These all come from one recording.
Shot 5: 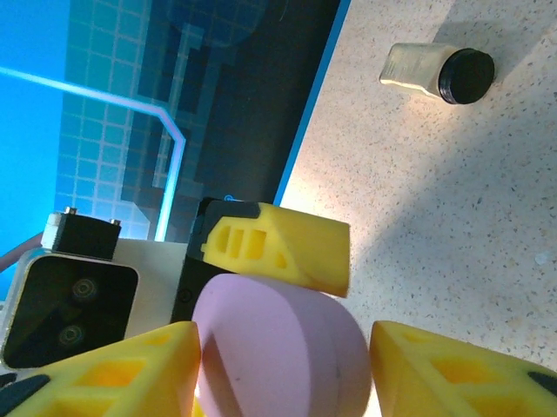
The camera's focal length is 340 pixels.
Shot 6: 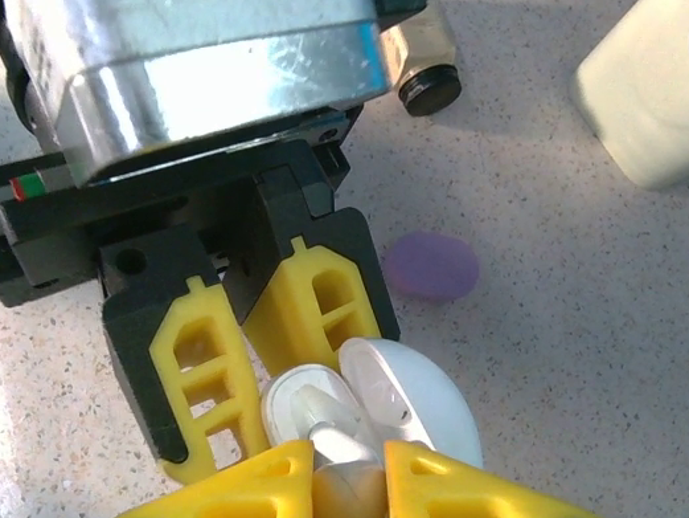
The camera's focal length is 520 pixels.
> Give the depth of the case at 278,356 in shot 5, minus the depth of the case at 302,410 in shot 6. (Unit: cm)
-3.9 centimeters
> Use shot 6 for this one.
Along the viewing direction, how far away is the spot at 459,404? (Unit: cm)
About 11.0 centimeters
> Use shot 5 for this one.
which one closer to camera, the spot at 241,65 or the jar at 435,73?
The jar at 435,73
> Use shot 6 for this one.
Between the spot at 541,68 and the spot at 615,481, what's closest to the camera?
The spot at 615,481
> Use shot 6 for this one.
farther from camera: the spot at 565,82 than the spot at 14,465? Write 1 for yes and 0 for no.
1
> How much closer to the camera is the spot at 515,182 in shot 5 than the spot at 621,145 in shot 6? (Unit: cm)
15.3 centimeters
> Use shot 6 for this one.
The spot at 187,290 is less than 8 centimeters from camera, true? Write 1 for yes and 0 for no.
0
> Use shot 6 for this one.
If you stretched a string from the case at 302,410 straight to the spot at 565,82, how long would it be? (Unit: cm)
About 40.5 centimeters
